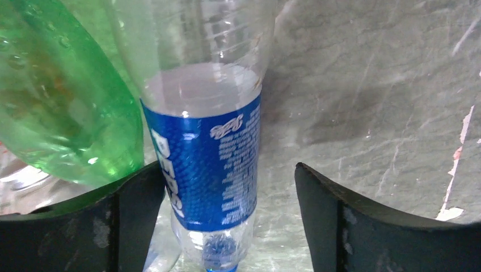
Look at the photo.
1. how much left or right till im lined up with the green bottle at (x=71, y=121)
Options: left: 3 inches | right: 3 inches
left: 3 inches
